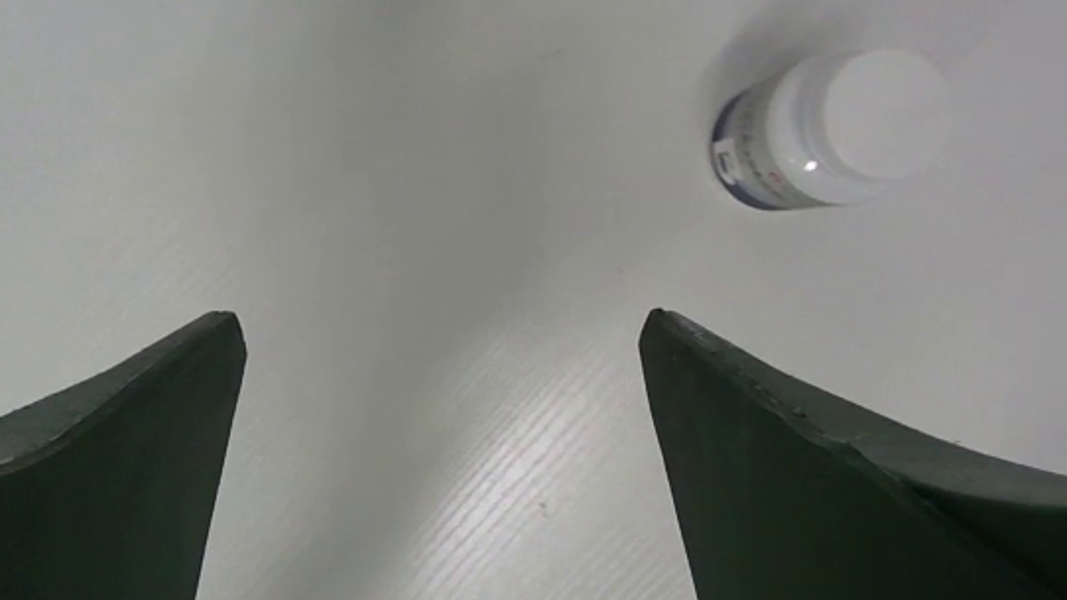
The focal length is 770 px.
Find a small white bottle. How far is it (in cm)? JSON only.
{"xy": [837, 128], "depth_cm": 22.3}
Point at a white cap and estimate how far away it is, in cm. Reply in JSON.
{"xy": [884, 119], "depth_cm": 22.3}
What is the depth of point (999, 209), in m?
0.308
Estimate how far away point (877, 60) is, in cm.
22.3
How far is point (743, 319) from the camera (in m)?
0.309
